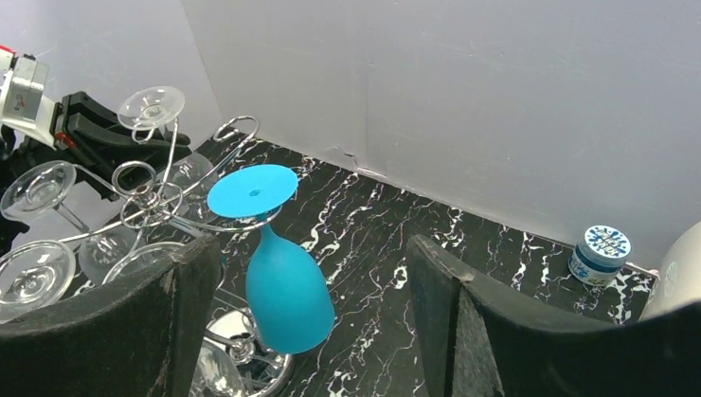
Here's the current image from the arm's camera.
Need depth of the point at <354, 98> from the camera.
About 29.0 inches.

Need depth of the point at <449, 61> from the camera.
About 23.7 inches.

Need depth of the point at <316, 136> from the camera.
About 33.6 inches.

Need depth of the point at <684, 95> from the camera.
About 18.9 inches.

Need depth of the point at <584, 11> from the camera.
About 18.8 inches.

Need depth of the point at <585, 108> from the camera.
About 21.6 inches.

